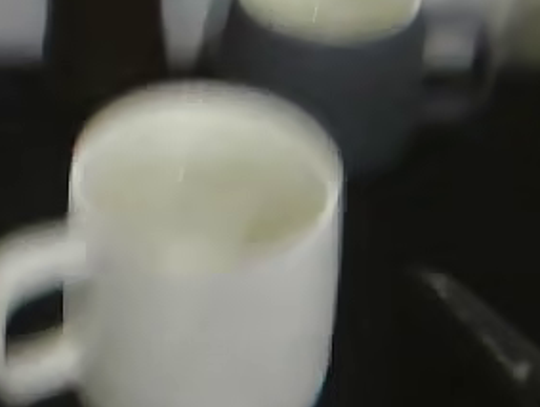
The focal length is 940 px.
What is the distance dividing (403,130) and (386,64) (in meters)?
0.04

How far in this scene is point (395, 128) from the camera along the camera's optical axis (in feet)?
1.29

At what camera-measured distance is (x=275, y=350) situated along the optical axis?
27.5 cm

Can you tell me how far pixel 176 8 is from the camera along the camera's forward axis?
1.571 ft

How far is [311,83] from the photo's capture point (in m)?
0.38

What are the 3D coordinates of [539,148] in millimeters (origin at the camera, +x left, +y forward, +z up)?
(-117, 434, 26)

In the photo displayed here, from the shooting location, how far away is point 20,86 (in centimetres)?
44.5

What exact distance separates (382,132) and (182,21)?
14.6cm

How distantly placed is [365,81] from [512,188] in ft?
0.28

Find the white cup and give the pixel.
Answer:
[176,264]

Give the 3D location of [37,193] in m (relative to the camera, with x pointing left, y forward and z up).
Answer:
(0.096, 0.384, 0.003)

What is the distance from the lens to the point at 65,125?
1.394 feet

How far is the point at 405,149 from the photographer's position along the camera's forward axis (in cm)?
41.0

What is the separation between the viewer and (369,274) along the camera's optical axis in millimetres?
362

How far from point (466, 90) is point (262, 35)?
0.381ft
